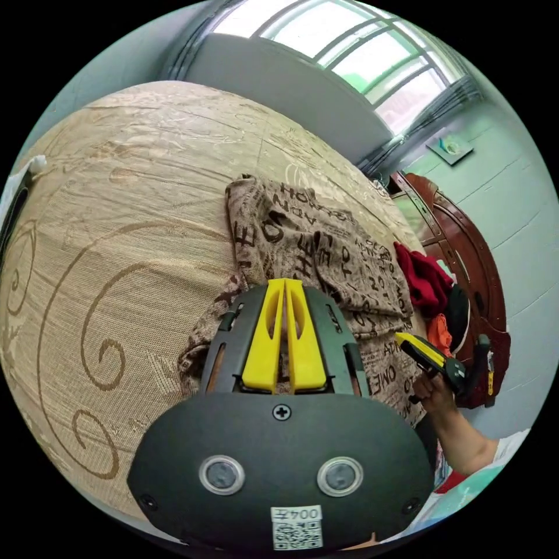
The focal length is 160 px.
What's the distance to the surface at <312, 162> from the camera position (inches)? Roughly is fine.
22
What's the distance to the surface at <144, 221> from the camera position (inches)? Roughly is fine.
6
What's the distance to the surface at <162, 267> from the camera position (inches)? Roughly is fine.
6
What's the distance to the surface at <198, 237> from the camera position (inches)? Roughly is fine.
8
